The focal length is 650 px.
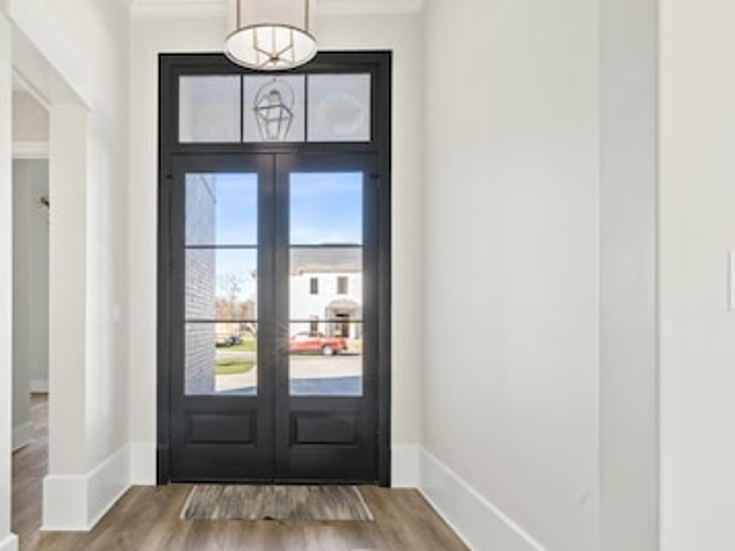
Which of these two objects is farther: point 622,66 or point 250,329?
point 250,329

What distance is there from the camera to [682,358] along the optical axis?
1.36m

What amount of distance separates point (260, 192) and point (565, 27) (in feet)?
7.97

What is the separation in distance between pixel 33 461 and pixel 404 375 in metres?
2.77

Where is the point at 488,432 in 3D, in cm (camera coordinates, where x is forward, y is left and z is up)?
(300, -52, -70)

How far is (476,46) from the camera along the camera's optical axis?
3.29m

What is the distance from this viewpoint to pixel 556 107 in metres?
2.37

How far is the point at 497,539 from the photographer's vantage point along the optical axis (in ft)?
9.07

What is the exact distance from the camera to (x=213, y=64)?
4.31 m

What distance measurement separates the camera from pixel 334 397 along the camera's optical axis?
4.33m

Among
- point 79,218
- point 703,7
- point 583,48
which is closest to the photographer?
point 703,7

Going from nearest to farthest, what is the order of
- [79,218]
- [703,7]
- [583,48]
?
[703,7], [583,48], [79,218]

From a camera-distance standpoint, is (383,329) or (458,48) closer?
(458,48)

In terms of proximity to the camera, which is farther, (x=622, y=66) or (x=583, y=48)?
(x=583, y=48)

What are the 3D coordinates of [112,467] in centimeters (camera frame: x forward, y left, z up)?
(356, 148, -112)

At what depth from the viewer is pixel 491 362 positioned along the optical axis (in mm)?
2989

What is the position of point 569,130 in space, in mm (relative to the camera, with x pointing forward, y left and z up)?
(2276, -628, 461)

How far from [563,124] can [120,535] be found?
8.66 feet

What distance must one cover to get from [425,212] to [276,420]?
1663mm

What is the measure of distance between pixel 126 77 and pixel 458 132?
2.15 metres

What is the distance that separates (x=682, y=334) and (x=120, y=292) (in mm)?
3283

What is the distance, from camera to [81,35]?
3141 millimetres

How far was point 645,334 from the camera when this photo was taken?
139 cm
